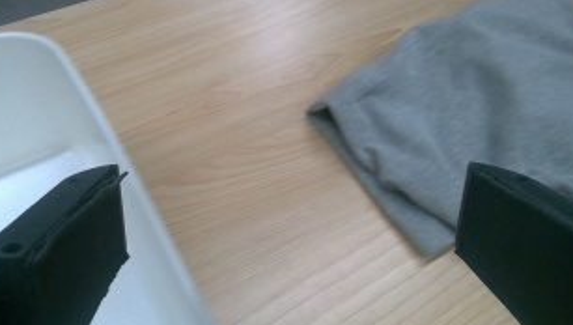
[request] 100mm: is the surface at (47, 131) farther than that from the camera?
[reply] Yes
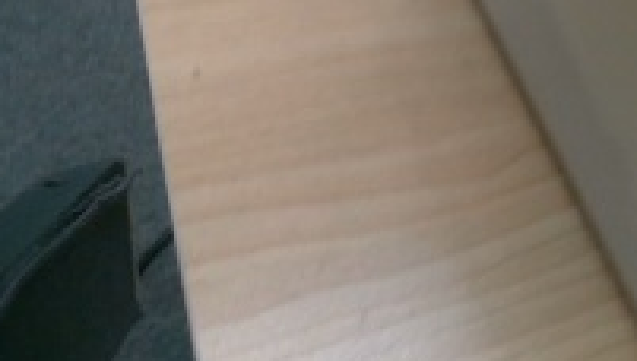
[request] 400mm: is the surface at (11, 49) farther than that from the camera?
[reply] Yes
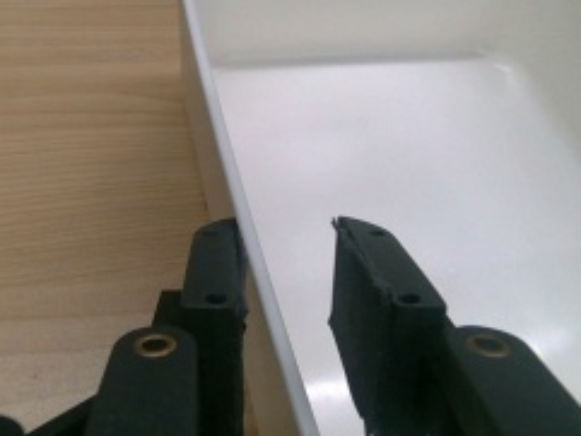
[request] 200mm: is the surface at (384, 309) farther than that from the camera?
[reply] No
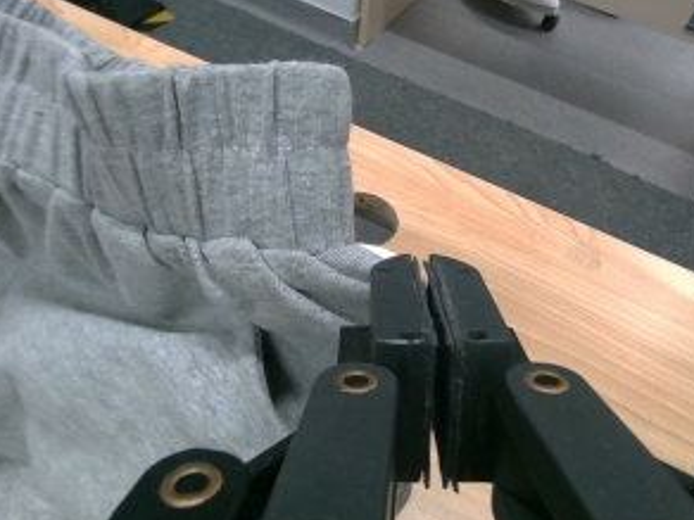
[request] 1000mm: is the surface at (414, 8) farther than that from the camera?
[reply] Yes
